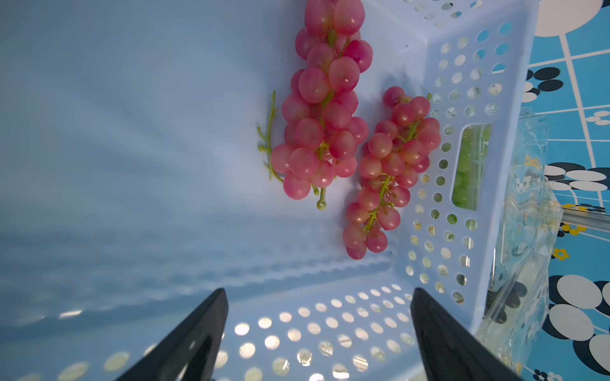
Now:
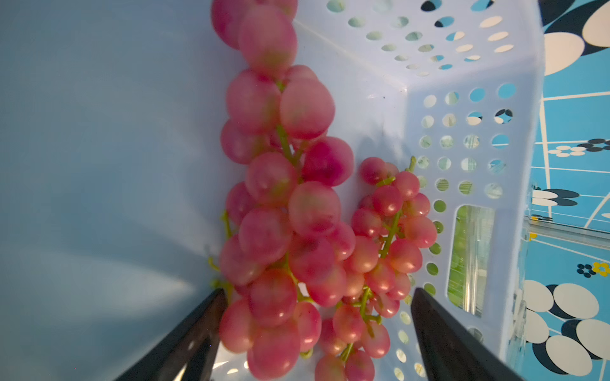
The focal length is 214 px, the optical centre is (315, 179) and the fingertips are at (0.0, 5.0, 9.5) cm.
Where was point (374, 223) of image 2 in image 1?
[392, 129]
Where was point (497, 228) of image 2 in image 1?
[492, 137]
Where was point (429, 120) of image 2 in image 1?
[444, 63]
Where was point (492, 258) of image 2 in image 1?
[487, 160]
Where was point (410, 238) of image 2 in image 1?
[418, 142]
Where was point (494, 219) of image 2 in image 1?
[491, 131]
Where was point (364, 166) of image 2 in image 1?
[387, 93]
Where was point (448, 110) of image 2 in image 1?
[459, 52]
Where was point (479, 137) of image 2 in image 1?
[483, 69]
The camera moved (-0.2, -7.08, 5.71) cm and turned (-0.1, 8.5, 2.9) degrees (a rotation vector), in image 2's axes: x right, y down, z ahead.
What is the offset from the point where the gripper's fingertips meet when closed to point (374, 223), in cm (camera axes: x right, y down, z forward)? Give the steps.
Same point in image 1: (392, 129)
Lens distortion: small, but non-square pixels can throw off triangulation
Depth by eye ≈ 13.3 cm
Right of the camera = (x - centre x) * depth / focal length = (374 - 315) * 13.3 / 214 = 3.7 cm
Down from the camera = (y - centre y) * depth / focal length = (223 - 179) * 13.3 / 214 = 2.7 cm
From the fingertips = (right, down, depth) - fingertips = (3.7, 2.7, 13.3) - (0.0, 5.0, 9.5) = (3.7, -2.3, 3.8) cm
Between the fingers? no
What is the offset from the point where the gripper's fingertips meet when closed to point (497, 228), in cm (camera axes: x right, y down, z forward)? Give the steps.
Same point in image 1: (492, 137)
Lens distortion: small
Without the rotation = (492, 137) rotated by (0.1, -8.5, -2.9) degrees = (442, 134)
Parallax in y = 134 - 228 = -94 px
Pixels from centre = 134 - 179 = -45 px
Depth = (focal length * move down - pixels from centre * move ahead) / parallax = (214 * (-7.08) - (-45) * 5.71) / (-94) = (-1515.12 - (-256.95)) / (-94) = -1258.17 / (-94) = 13.4 cm
Right of the camera ≈ 11.4 cm
Down from the camera ≈ 2.9 cm
From the fingertips = (right, down, depth) - fingertips = (11.4, 2.9, 13.4) - (0.0, 5.0, 9.5) = (11.4, -2.1, 3.9) cm
Between the fingers? no
